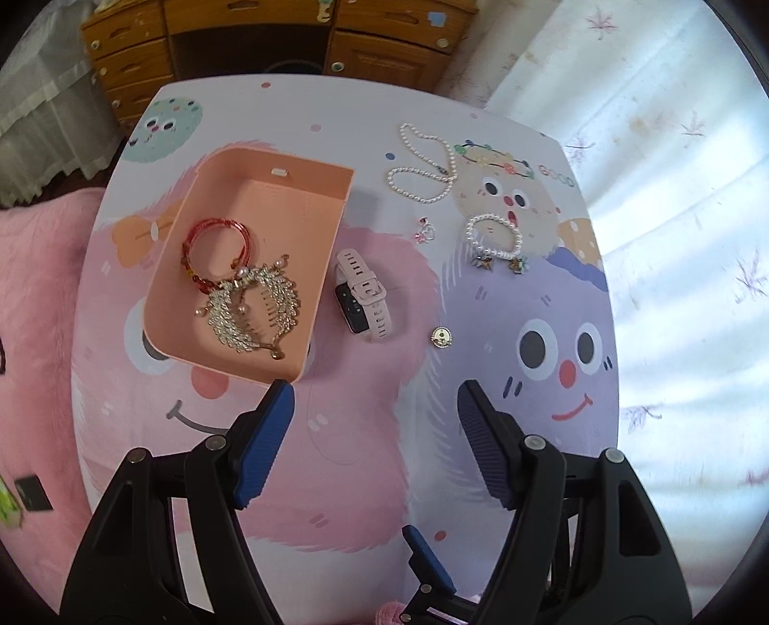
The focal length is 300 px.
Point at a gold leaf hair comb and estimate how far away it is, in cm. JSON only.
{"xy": [254, 307], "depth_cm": 22.6}
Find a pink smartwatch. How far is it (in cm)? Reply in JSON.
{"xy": [365, 298], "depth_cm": 19.6}
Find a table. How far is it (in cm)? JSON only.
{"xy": [336, 481], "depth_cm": 21.1}
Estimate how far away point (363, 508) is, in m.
0.21
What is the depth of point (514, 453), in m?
0.07
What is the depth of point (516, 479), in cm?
6.4
